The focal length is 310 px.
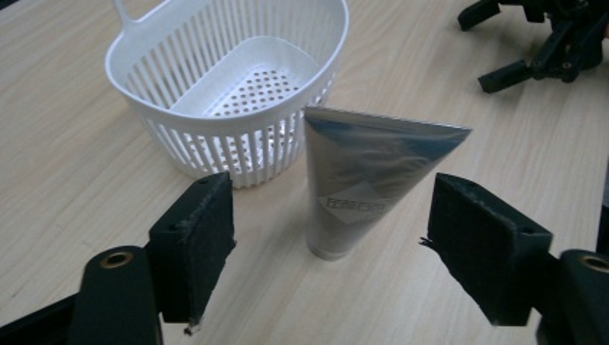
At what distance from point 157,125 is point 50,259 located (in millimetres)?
133

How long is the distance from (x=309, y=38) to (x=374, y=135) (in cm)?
18.2

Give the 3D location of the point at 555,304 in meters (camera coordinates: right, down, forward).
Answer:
(0.052, 0.027, 0.064)

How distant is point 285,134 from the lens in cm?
20.0

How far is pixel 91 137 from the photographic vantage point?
0.865 ft

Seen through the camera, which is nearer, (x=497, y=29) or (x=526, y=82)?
(x=526, y=82)

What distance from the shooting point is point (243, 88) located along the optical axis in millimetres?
296

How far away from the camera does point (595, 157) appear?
0.956 ft

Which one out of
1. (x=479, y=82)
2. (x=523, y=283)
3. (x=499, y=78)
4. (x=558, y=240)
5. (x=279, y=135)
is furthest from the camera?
(x=479, y=82)

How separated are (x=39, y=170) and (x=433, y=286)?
318mm

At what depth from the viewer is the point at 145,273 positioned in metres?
0.061

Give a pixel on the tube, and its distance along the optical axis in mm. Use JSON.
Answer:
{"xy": [356, 178], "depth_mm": 135}

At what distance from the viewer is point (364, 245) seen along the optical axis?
237mm

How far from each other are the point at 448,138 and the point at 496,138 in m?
0.222

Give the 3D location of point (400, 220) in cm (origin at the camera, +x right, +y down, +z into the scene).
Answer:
(7.6, 3.8, 24.8)

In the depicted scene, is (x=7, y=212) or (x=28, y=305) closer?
(x=28, y=305)

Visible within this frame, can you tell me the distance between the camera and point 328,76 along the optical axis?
19.4 cm

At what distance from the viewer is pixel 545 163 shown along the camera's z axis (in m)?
0.284
